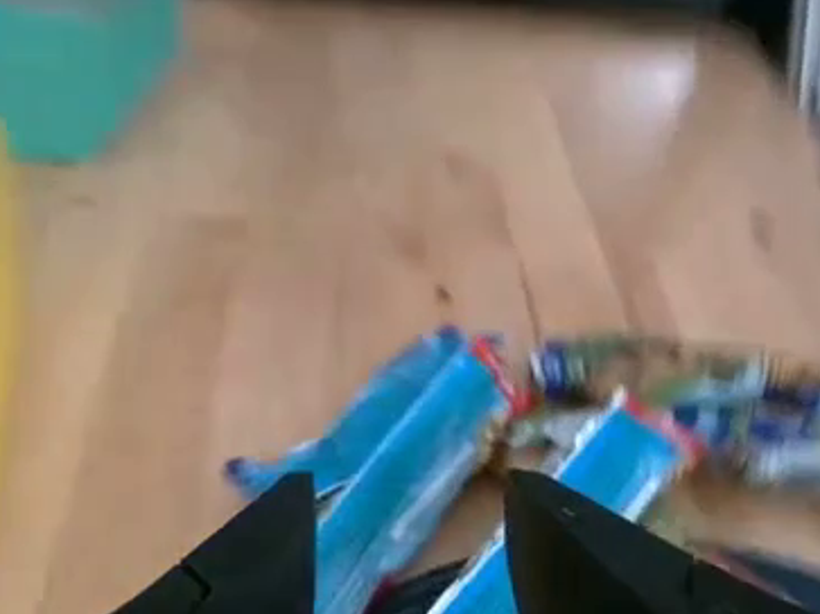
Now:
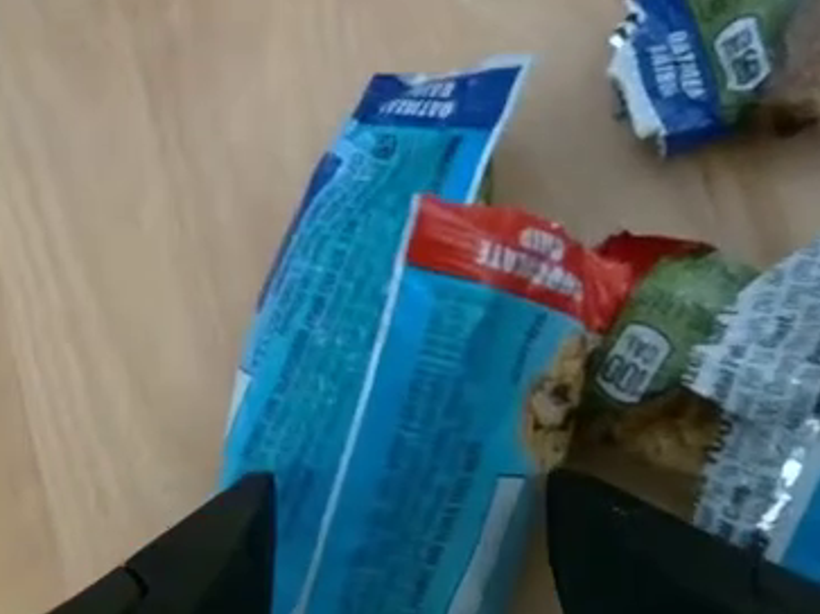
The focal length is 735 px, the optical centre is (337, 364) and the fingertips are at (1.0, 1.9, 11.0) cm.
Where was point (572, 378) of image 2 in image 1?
[501, 427]
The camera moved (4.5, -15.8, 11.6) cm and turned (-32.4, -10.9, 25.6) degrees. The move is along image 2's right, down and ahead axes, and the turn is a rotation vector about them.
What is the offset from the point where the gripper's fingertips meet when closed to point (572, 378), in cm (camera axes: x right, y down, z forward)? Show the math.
Match in image 1: (501, 427)
Lens distortion: small
With the camera's turn undone = (501, 427) rotated by (32.4, 10.9, -25.6) degrees = (602, -156)
Shift in y = -156 - 378 = -534 px
Pixels from centre = -156 - 364 = -520 px
Depth = (focal length × move down - pixels from centre × move ahead) / shift = (735 × (-15.8) - (-520) × 11.6) / (-534) = (-11613 - (-6032)) / (-534) = -5581 / (-534) = 10.5 cm
Right of the camera = (x - centre x) × depth / focal length = (572 - 337) × 10.5 / 735 = 3.4 cm
Down from the camera = (y - centre y) × depth / focal length = (378 - 364) × 10.5 / 735 = 0.2 cm
From the fingertips = (right, down, depth) - fingertips = (3.4, 0.2, 10.5) - (1.0, 1.9, 11.0) = (2.4, -1.7, -0.5) cm
Between the fingers? maybe
